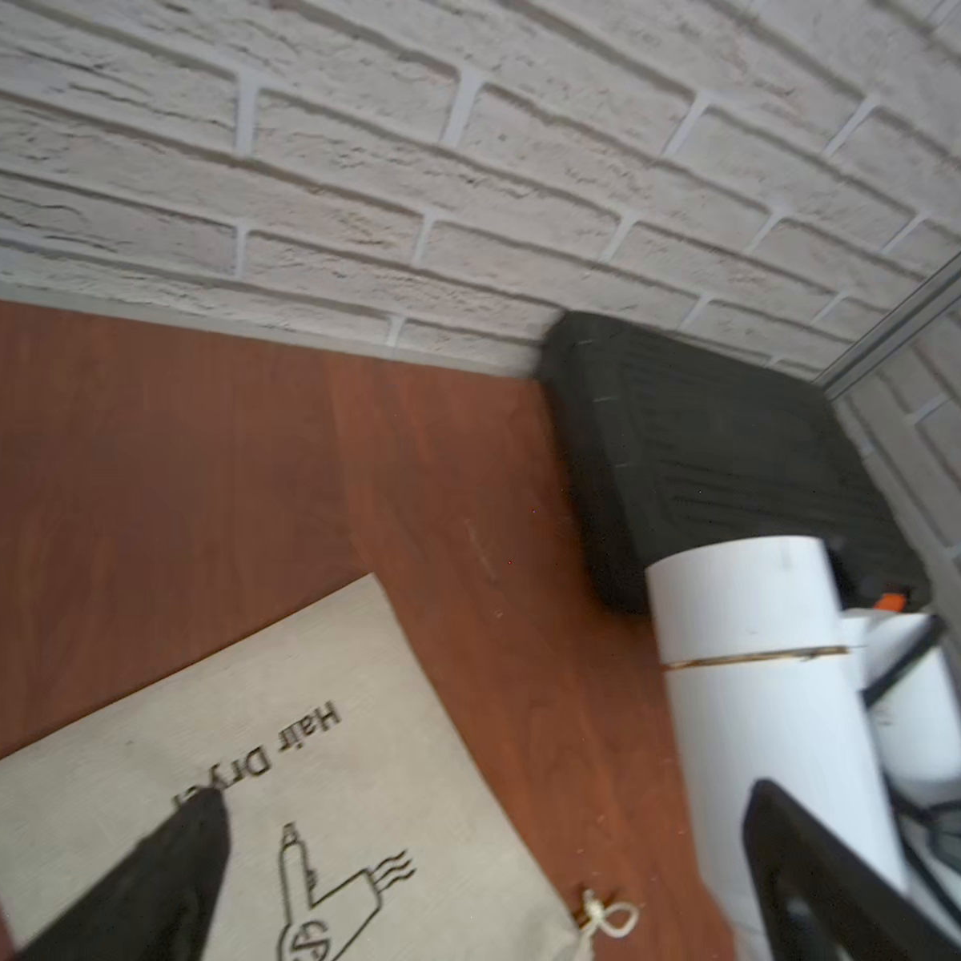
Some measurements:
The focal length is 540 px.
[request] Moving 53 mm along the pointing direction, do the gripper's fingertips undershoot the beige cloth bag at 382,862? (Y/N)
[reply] Y.
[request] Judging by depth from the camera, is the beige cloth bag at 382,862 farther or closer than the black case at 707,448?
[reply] closer
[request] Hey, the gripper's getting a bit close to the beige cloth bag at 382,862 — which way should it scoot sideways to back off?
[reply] right
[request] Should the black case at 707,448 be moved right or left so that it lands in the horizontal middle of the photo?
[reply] left
